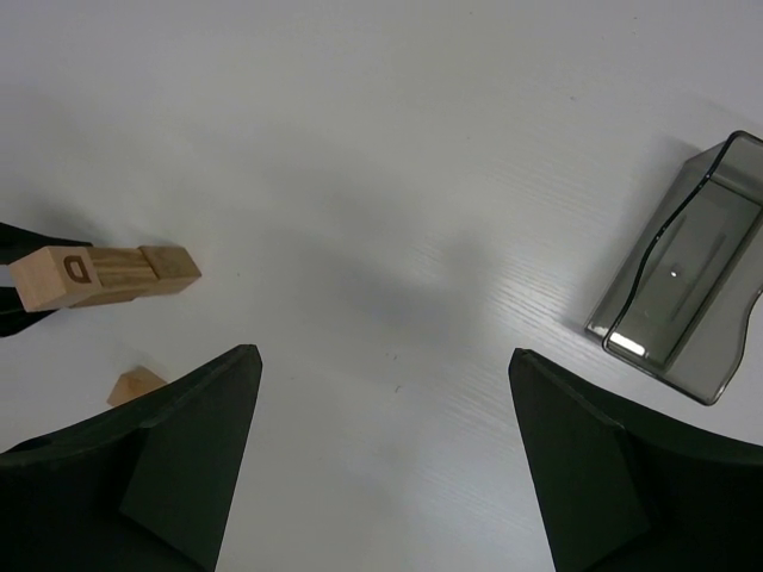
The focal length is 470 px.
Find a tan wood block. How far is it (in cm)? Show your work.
Location: (56, 277)
Edge pixels: (44, 248), (66, 306)
Span in pixels = √((66 − 44)² + (306 − 248)²) = 62 px
Real span ≈ 3.6 cm
Depth = focal length × real span ÷ span in pixels = 470 × 3.6 ÷ 62 = 27.3 cm
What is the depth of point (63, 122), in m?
0.417
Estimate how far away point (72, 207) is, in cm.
42.2
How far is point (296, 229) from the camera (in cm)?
39.4
